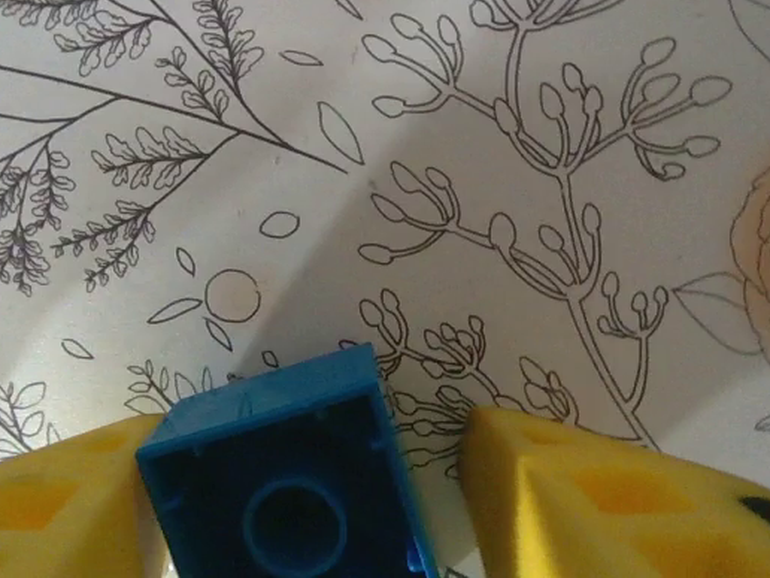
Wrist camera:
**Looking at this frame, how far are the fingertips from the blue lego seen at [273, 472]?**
0.019 meters

